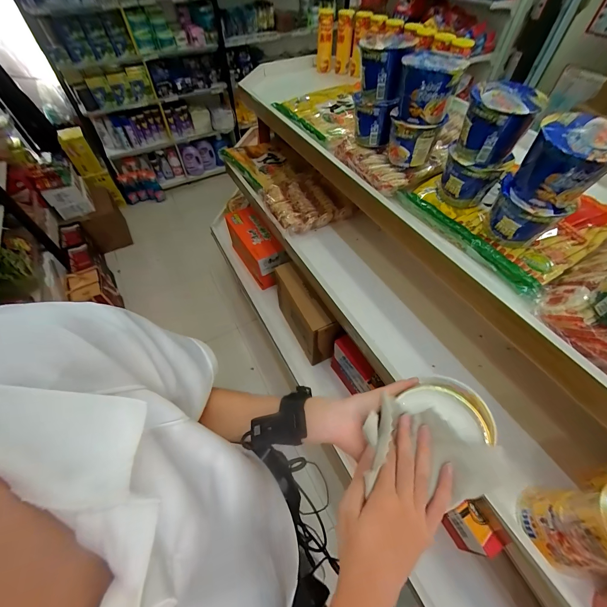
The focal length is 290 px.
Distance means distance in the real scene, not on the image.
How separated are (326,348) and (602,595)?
2.809 feet

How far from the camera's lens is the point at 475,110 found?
52.9 cm

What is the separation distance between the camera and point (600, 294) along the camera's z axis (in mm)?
468

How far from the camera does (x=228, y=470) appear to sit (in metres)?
0.318

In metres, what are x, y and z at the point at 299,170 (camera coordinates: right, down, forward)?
(-0.020, -0.625, 1.350)

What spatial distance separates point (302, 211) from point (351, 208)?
0.192 metres

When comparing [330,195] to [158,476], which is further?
[330,195]

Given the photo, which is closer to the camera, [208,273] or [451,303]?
[451,303]

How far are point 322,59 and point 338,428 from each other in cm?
156.1

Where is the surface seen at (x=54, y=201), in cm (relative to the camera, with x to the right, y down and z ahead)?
(-190.0, -77.9, 218.6)

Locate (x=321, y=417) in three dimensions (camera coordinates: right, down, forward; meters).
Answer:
(0.023, 0.146, 0.365)

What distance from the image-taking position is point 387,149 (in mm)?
769

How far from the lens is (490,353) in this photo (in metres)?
0.858

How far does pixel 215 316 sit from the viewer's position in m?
1.906

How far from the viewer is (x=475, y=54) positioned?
195.0cm

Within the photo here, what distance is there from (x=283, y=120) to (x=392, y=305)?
0.761m

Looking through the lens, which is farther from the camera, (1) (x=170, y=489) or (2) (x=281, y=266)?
(2) (x=281, y=266)

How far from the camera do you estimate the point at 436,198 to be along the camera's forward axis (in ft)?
2.286

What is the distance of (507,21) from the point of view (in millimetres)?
1829

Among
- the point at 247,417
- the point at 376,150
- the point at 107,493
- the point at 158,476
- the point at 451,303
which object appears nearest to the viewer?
the point at 107,493

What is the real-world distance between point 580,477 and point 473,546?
0.268 meters

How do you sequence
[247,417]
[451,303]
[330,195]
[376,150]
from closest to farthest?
1. [247,417]
2. [376,150]
3. [451,303]
4. [330,195]

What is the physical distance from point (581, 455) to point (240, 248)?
161.0 cm
